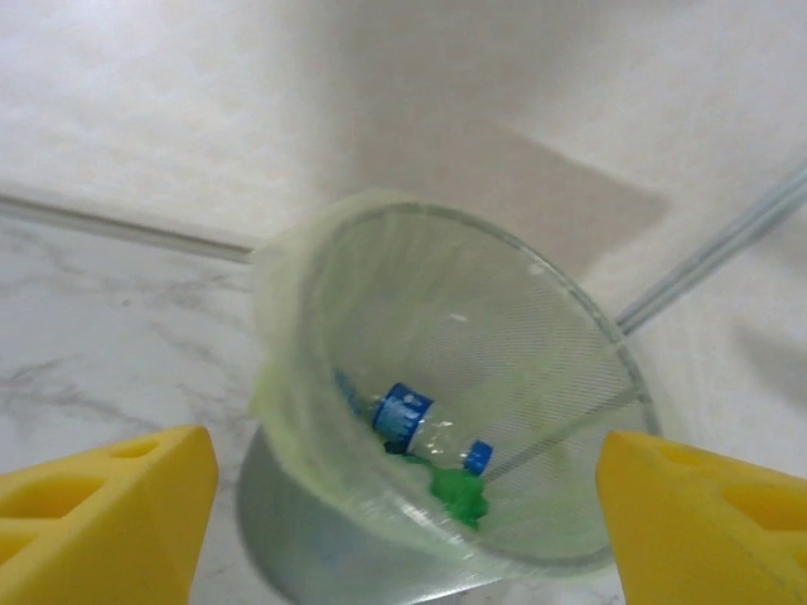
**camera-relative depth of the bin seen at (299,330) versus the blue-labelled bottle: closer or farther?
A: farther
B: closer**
B

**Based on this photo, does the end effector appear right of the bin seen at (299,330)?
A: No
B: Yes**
B

